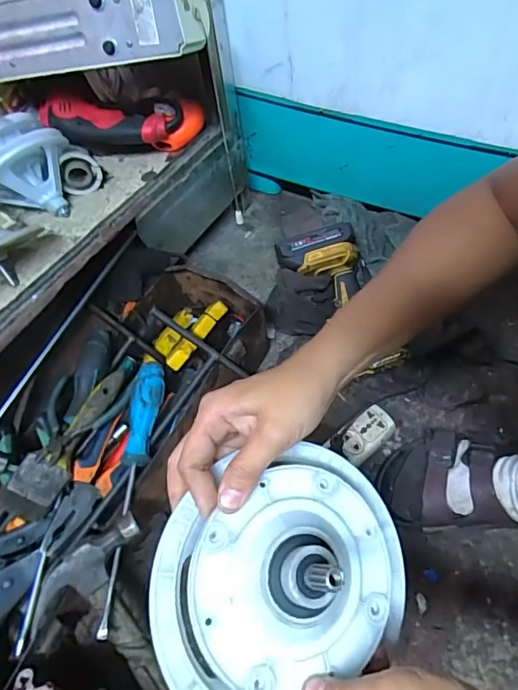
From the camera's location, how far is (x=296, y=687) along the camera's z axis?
28.5 cm

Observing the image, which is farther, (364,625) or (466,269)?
(466,269)

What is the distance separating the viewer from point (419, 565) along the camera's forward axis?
54.0cm

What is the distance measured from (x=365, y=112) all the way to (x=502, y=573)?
0.602 meters

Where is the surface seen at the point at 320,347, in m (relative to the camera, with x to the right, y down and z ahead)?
(0.046, 0.000, 0.334)

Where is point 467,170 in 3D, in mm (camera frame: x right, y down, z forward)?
(304, -255, 614)

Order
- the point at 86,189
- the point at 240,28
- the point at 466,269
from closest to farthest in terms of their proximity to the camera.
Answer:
the point at 466,269 → the point at 240,28 → the point at 86,189

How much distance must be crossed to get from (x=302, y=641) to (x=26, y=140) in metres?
0.612

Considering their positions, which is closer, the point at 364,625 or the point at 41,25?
the point at 364,625

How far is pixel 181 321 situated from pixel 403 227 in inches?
14.80

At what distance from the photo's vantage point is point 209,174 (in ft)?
2.357

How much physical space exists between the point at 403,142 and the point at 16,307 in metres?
0.538

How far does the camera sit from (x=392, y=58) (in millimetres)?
534

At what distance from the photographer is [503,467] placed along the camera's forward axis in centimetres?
50.9

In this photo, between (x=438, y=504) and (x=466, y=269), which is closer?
(x=466, y=269)

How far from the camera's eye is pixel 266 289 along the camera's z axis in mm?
775

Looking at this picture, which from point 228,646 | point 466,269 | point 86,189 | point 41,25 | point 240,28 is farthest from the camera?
point 86,189

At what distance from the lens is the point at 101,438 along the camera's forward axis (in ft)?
1.782

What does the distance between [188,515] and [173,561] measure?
0.087 ft

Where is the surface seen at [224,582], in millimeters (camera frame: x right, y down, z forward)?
(-17, 133, 294)

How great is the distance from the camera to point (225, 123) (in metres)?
0.683

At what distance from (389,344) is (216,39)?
0.516 metres

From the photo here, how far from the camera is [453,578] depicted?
53.1cm
